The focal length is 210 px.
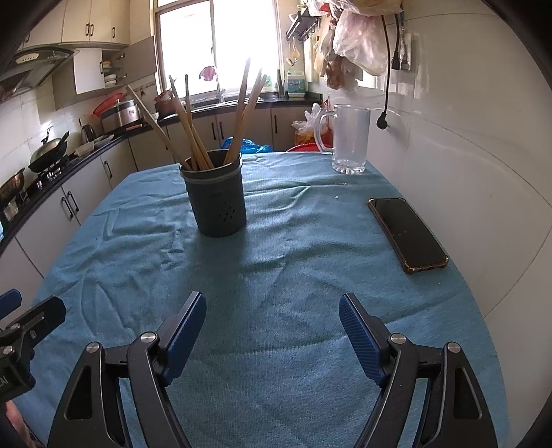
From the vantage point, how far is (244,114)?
235 mm

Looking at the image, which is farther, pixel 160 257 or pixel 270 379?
pixel 160 257

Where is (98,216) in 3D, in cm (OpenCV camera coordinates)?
(-40.4, -5.0, 37.1)

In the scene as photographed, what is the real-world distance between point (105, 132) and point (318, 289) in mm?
1859

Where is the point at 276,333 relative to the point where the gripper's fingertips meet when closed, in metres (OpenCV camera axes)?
(0.003, 0.054, 0.057)

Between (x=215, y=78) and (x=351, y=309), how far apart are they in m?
2.123

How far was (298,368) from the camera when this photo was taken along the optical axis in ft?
0.519

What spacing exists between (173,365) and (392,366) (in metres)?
0.083

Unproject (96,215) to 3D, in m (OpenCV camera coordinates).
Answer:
(-0.421, -0.055, 0.378)

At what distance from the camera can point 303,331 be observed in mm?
187

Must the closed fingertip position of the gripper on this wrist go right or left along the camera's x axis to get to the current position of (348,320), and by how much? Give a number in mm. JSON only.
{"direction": "right", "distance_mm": 38}

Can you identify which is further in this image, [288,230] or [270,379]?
[288,230]

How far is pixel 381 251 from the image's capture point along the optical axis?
0.850 ft

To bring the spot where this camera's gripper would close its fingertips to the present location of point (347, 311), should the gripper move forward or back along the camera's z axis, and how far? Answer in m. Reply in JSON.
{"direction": "back", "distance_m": 0.028}

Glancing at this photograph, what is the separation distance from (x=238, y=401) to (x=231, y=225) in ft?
0.719

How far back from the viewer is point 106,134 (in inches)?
44.75

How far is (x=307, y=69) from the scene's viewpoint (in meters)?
1.240

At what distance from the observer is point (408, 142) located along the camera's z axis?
45.9 centimetres

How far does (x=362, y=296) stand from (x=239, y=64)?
2.074 m

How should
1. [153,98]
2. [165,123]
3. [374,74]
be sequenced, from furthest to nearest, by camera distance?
[153,98]
[165,123]
[374,74]

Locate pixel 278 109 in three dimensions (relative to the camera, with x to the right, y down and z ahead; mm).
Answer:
(41, -851, 1217)

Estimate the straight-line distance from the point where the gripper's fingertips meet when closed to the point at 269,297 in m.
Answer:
0.092

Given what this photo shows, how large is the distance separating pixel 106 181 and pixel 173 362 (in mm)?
1486

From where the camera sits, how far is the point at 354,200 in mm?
353

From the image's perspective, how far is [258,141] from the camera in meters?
1.364

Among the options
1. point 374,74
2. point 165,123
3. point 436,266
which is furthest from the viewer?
point 165,123
